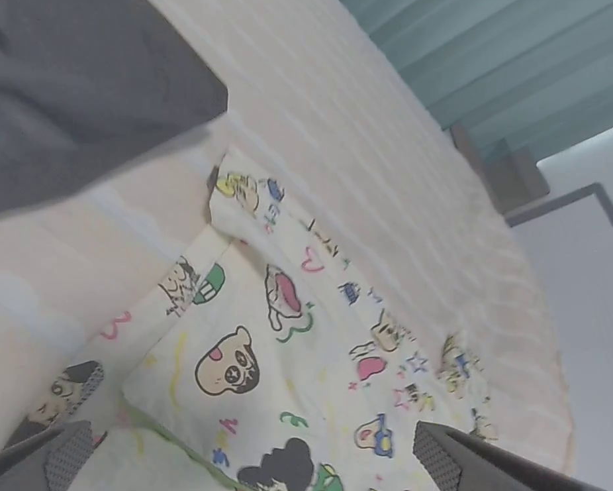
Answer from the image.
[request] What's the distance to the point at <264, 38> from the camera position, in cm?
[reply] roughly 41 cm
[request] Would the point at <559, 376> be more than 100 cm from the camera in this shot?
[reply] no
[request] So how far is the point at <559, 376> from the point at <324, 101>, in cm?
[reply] roughly 82 cm
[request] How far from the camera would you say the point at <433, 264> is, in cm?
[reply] roughly 54 cm
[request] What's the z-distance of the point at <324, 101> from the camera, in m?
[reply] roughly 0.47 m
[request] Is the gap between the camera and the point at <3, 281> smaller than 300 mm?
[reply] yes
